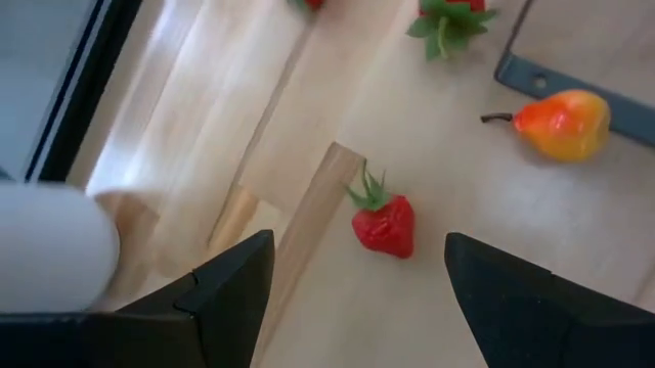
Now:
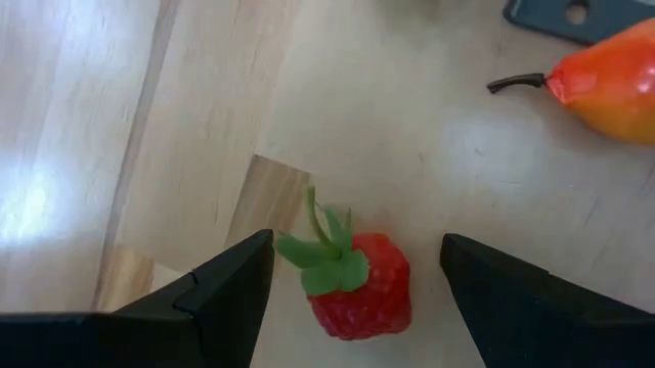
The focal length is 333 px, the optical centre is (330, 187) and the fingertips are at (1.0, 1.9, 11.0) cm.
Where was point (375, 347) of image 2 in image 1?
[388, 266]
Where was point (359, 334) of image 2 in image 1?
[379, 248]
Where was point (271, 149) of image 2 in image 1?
[344, 140]
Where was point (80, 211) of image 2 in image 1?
[220, 162]
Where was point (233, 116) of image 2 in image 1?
[322, 120]
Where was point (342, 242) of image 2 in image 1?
[377, 194]
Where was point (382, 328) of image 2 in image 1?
[394, 250]
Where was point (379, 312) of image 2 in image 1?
[393, 238]
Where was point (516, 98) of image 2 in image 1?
[497, 127]
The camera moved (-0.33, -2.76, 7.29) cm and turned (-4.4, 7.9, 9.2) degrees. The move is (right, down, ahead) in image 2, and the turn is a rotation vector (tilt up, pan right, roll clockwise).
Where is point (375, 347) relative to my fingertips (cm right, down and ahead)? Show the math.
Same point in image 1: (388, 266)
Lens distortion: small
Without the rotation = (388, 266) rotated by (4.4, -7.9, -9.2) degrees = (351, 232)
Parallax in y = 232 - 347 = -115 px
Pixels from centre = 232 - 187 = 45 px
Depth = (focal length · move down - pixels from centre · move ahead) / parallax = (333 · (-2.76) - 45 · 7.29) / (-115) = (-919.08 - 328.05) / (-115) = -1247.13 / (-115) = 10.8 cm
Right of the camera = (x - centre x) · depth / focal length = (375 - 330) · 10.8 / 333 = 1.5 cm
Down from the camera = (y - centre y) · depth / focal length = (347 - 187) · 10.8 / 333 = 5.2 cm
From the fingertips = (right, down, depth) - fingertips = (1.5, 5.2, 10.8) - (1.0, 1.9, 11.0) = (0.5, 3.3, -0.2) cm
Between the fingers? no
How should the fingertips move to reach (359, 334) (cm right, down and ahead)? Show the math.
Same point in image 1: (379, 248)
Lens distortion: small
Without the rotation = (379, 248) rotated by (4.4, -7.9, -9.2) degrees = (340, 217)
Parallax in y = 217 - 334 = -117 px
Pixels from centre = 217 - 187 = 30 px
Depth = (focal length · move down - pixels from centre · move ahead) / parallax = (333 · (-2.76) - 30 · 7.29) / (-117) = (-919.08 - 218.7) / (-117) = -1137.78 / (-117) = 9.7 cm
Right of the camera = (x - centre x) · depth / focal length = (359 - 330) · 9.7 / 333 = 0.8 cm
Down from the camera = (y - centre y) · depth / focal length = (334 - 187) · 9.7 / 333 = 4.3 cm
From the fingertips = (right, down, depth) - fingertips = (0.8, 4.3, 9.7) - (1.0, 1.9, 11.0) = (-0.2, 2.4, -1.3) cm
Between the fingers? no
